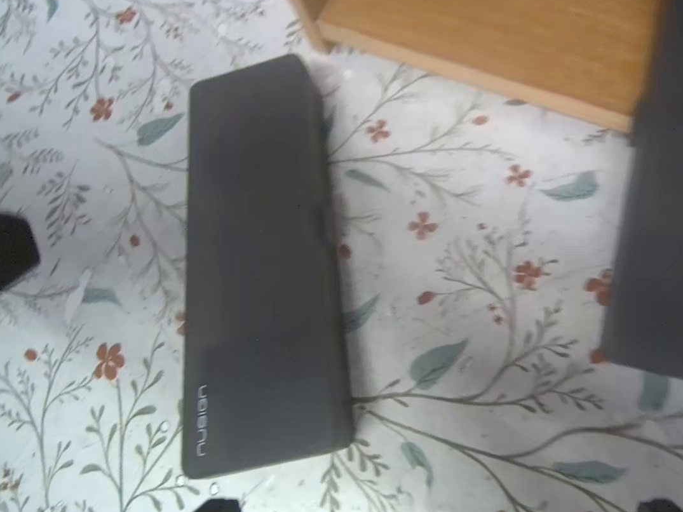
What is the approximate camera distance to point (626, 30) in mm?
196

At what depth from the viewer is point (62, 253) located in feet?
0.996

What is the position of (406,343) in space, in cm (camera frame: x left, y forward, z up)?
(-3.3, 20.4, -4.0)

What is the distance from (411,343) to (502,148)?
109mm

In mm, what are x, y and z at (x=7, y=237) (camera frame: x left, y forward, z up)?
(97, 156, 4)

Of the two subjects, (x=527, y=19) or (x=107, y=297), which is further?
(x=107, y=297)

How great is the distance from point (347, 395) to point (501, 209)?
0.115 m

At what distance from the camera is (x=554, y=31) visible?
210 millimetres

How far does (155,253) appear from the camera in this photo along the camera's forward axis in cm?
27.9

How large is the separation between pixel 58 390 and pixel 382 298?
184 mm

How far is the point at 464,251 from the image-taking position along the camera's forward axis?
0.686 ft

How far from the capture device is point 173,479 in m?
0.224

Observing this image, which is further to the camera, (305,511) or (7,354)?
(7,354)

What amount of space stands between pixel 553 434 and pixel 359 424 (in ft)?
0.288

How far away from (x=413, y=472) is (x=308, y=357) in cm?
6.7

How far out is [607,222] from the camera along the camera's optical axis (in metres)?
0.186

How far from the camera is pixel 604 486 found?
0.150 metres

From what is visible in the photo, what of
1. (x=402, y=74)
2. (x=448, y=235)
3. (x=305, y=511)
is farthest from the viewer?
(x=402, y=74)

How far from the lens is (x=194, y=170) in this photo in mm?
262

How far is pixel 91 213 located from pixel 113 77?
10.1 cm

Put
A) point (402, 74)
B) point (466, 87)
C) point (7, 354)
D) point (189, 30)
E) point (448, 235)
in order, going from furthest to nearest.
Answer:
1. point (189, 30)
2. point (7, 354)
3. point (402, 74)
4. point (466, 87)
5. point (448, 235)

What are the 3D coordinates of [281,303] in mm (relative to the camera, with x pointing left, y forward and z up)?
(26, 213, -22)

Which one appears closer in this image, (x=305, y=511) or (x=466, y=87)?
(x=305, y=511)
